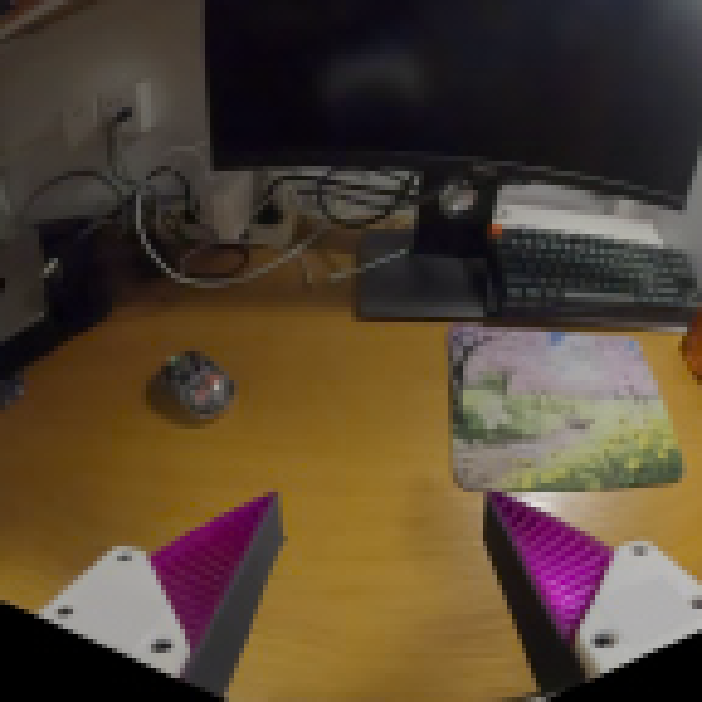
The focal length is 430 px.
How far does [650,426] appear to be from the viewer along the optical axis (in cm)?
38.7

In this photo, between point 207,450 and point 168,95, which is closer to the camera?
point 207,450

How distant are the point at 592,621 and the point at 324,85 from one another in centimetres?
41.3

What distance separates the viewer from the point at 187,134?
596 millimetres

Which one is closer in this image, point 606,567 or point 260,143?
point 606,567

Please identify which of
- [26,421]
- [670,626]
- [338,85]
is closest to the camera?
[670,626]

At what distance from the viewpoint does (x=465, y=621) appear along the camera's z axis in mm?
272

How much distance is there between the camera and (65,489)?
13.22 inches

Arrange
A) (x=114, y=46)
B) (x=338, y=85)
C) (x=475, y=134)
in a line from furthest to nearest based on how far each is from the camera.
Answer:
(x=114, y=46), (x=475, y=134), (x=338, y=85)

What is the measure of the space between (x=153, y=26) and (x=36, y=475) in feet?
2.102

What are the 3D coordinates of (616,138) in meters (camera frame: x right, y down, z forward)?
(0.278, -0.226, 0.346)

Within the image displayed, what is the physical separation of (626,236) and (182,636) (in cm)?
73.5

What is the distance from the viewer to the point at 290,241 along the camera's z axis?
2.018 ft

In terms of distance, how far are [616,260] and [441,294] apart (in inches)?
10.27

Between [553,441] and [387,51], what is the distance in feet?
1.324

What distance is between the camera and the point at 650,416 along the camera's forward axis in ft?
1.301

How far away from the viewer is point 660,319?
1.602ft

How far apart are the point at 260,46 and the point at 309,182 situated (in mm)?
333

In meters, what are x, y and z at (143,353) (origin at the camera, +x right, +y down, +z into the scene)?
(-0.247, 0.004, 0.465)

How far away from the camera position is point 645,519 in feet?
1.035

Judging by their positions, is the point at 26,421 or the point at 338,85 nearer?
the point at 338,85

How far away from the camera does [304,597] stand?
0.950ft

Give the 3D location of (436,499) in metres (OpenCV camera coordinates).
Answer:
(0.072, 0.129, 0.349)
